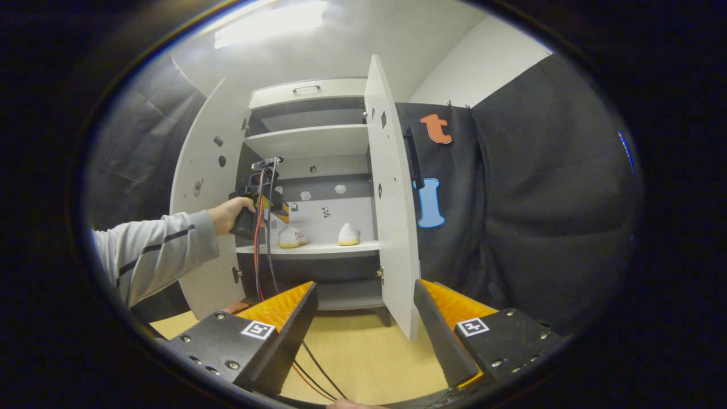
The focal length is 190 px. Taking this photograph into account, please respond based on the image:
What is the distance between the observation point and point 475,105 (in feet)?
3.088

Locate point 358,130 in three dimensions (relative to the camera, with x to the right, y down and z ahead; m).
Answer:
(-0.023, -0.329, 0.617)

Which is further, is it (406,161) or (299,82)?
(299,82)

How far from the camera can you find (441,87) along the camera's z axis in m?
1.334

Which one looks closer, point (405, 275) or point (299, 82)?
point (405, 275)

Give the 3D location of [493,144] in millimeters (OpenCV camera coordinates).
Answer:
(806, -454, 855)

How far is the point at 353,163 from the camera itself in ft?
2.725

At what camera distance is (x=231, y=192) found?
474mm

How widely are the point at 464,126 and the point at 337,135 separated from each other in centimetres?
91.1

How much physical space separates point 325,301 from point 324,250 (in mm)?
212

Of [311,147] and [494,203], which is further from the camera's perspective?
[494,203]

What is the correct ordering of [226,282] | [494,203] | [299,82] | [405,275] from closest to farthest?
[405,275]
[226,282]
[299,82]
[494,203]

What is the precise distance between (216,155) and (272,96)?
41.7cm

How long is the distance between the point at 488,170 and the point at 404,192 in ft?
3.288

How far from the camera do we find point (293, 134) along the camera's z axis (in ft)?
1.951

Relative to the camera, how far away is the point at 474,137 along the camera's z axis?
97.4 centimetres

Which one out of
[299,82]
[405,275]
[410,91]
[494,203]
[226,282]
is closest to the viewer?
[405,275]

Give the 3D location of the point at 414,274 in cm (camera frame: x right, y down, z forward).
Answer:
(7.8, 11.5, 25.8)

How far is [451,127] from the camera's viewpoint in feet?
3.331

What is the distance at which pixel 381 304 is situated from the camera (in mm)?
485

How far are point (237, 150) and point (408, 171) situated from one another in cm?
57.8

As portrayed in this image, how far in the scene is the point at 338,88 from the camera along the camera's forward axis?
0.592 metres

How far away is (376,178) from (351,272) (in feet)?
1.621
